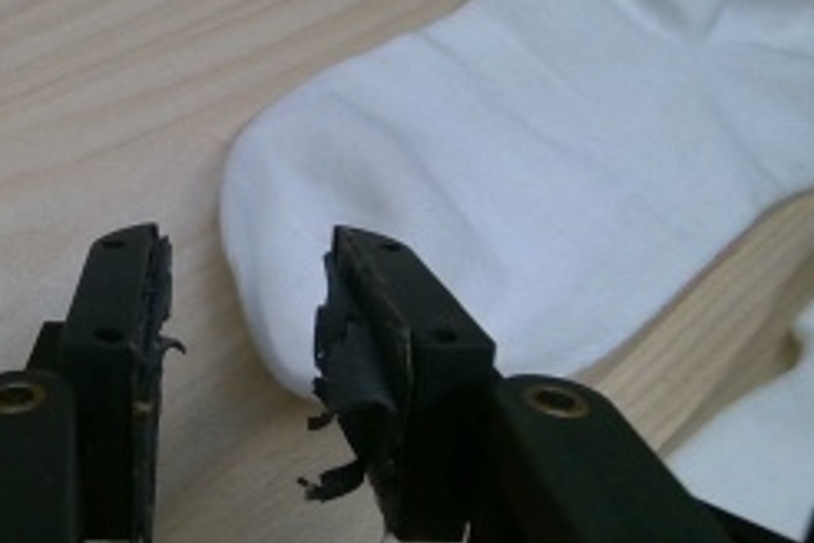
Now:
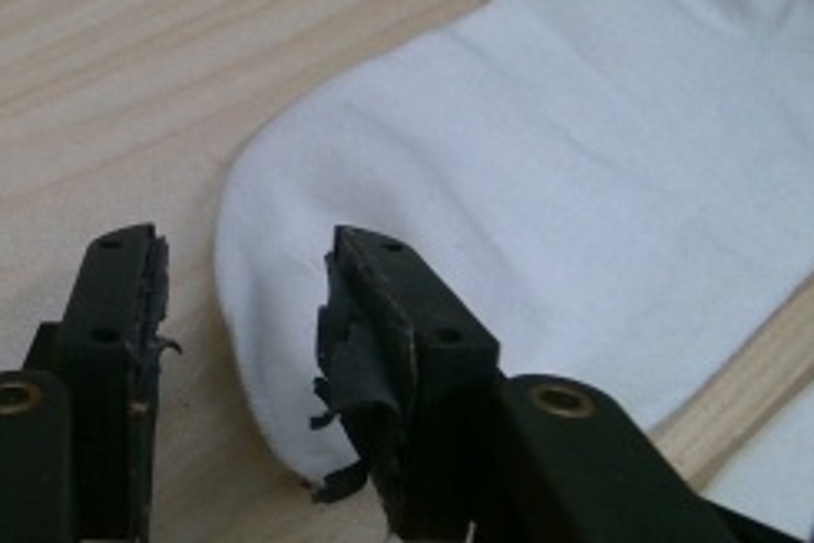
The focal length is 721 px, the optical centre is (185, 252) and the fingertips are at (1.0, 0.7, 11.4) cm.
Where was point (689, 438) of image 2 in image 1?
[630, 378]
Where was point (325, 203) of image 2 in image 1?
[315, 176]
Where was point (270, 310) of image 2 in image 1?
[273, 265]
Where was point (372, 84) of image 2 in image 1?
[355, 77]
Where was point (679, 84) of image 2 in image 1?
[622, 81]
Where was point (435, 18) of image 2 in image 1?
[410, 22]
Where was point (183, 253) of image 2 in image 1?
[191, 219]
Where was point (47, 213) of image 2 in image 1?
[73, 184]
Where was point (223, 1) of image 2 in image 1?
[223, 6]
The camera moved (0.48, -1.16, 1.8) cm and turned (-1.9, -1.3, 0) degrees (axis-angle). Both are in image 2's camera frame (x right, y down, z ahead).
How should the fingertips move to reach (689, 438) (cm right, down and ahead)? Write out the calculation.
Same point in image 1: (630, 378)
Lens distortion: small
Without the rotation = (630, 378) rotated by (1.9, 1.3, 0) degrees = (650, 355)
Parallax in y = 355 − 438 = -83 px
Pixels from centre = 355 − 252 = 103 px
Depth = (focal length × move down − pixels from centre × move ahead) ÷ parallax = (721 × (-1.16) − 103 × 1.8) ÷ (-83) = (-836.36 − 185.4) ÷ (-83) = -1021.76 ÷ (-83) = 12.3 cm
Right of the camera = (x − centre x) × depth ÷ focal length = (689 − 185) × 12.3 ÷ 721 = 8.6 cm
Down from the camera = (y − centre y) × depth ÷ focal length = (438 − 252) × 12.3 ÷ 721 = 3.2 cm
From the fingertips = (right, down, depth) − fingertips = (8.6, 3.2, 12.3) − (1.0, 0.7, 11.4) = (7.6, 2.5, 0.9) cm
Between the fingers? no
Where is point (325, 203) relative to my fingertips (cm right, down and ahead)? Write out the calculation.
Same point in image 1: (315, 176)
Lens distortion: small
Without the rotation = (315, 176) rotated by (1.9, 1.3, 0) degrees = (333, 151)
Parallax in y = 151 − 203 = -52 px
Pixels from centre = 151 − 252 = -101 px
Depth = (focal length × move down − pixels from centre × move ahead) ÷ parallax = (721 × (-1.16) − (-101) × 1.8) ÷ (-52) = (-836.36 − (-181.8)) ÷ (-52) = -654.56 ÷ (-52) = 12.6 cm
Right of the camera = (x − centre x) × depth ÷ focal length = (325 − 185) × 12.6 ÷ 721 = 2.4 cm
Down from the camera = (y − centre y) × depth ÷ focal length = (203 − 252) × 12.6 ÷ 721 = -0.9 cm
From the fingertips = (right, down, depth) − fingertips = (2.4, -0.9, 12.6) − (1.0, 0.7, 11.4) = (1.4, -1.6, 1.2) cm
Between the fingers? no
